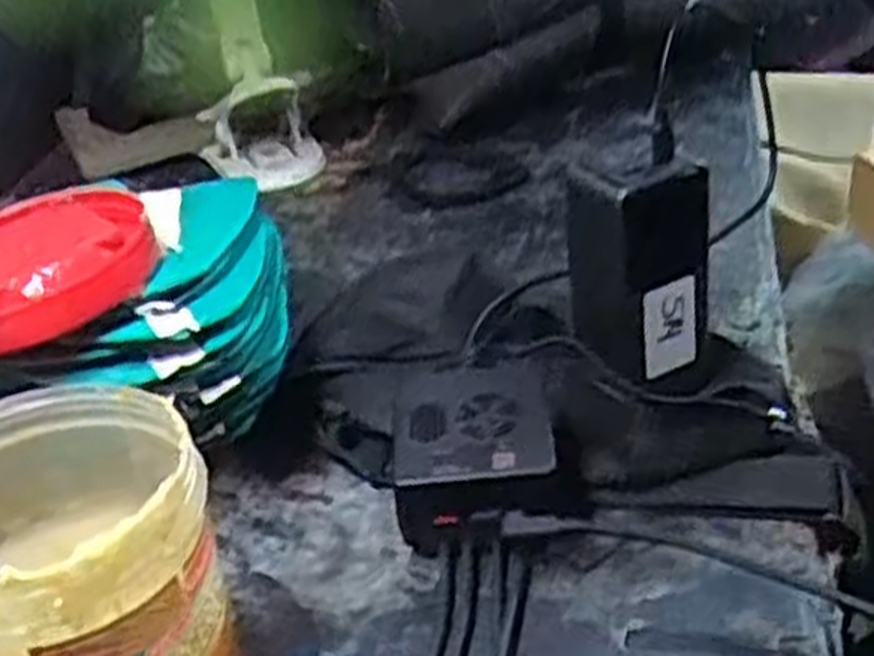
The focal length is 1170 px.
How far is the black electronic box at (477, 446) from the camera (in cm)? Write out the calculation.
Endpoints: (392, 483), (574, 440)
Physical size ~ 8.8 cm
Size in the image = sqrt((574 - 392)**2 + (483 - 440)**2) = 187 px
Distance = focal length * physical size / size in the image = 1170 * 8.8 / 187 = 55.1 cm
